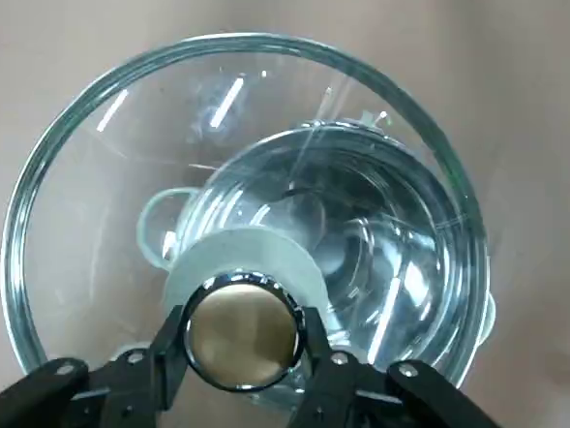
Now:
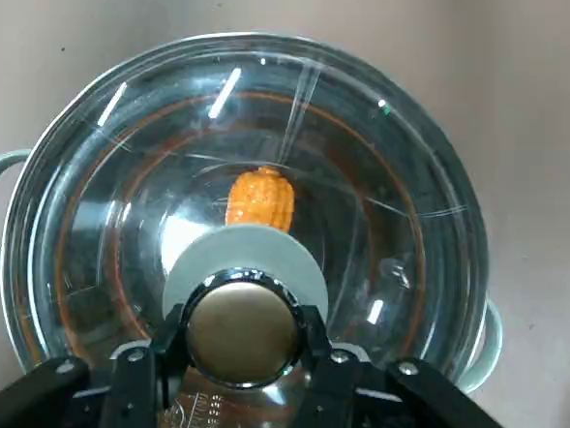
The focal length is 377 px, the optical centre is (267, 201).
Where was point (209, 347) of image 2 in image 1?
moved
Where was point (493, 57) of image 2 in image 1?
[500, 93]
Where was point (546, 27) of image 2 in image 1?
[545, 68]
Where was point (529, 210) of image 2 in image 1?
[523, 215]
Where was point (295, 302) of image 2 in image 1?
moved
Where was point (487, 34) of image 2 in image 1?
[497, 74]
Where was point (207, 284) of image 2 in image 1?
moved
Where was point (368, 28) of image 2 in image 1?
[401, 70]
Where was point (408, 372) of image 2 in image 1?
on the gripper
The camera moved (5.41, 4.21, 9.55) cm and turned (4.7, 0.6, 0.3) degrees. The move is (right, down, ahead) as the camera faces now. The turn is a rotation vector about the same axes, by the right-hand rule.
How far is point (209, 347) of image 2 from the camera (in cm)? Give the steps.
In image 1: it moved, so can't triangulate
Depth ≈ 12.8 cm
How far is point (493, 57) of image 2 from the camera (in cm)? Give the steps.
In image 1: (500, 93)
Lens distortion: small
Without the rotation = (500, 93) rotated by (-4.7, -0.6, -0.3) degrees = (490, 125)
Parallax in y = 125 - 57 = 68 px
Pixels from centre = 125 - 201 = -76 px
Depth = (focal length · move down - pixels from centre · move ahead) / parallax = (377 · 4.21 - (-76) · 9.55) / 68 = (1587.17 - (-725.8)) / 68 = 2312.97 / 68 = 34.0 cm
